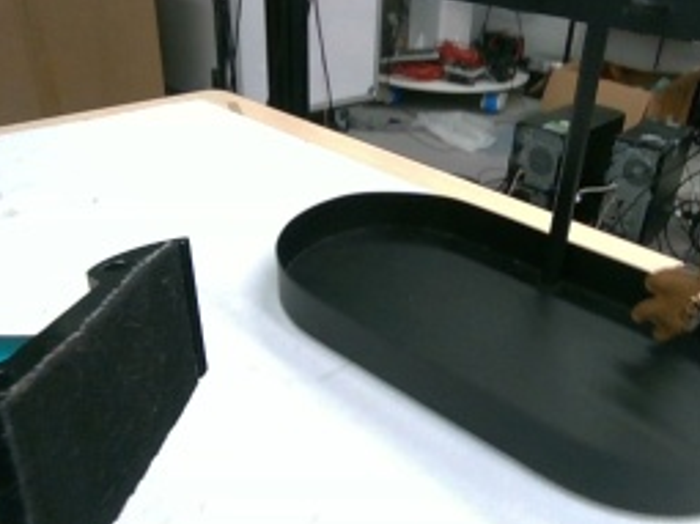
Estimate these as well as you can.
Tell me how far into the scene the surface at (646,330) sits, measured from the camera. 34.0 cm
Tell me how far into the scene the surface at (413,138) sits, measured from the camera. 249.9 cm
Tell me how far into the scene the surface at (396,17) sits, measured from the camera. 311.2 cm
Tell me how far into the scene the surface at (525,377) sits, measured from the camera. 30.6 cm
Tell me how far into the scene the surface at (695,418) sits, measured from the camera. 28.0 cm
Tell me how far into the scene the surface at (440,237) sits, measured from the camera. 43.2 cm
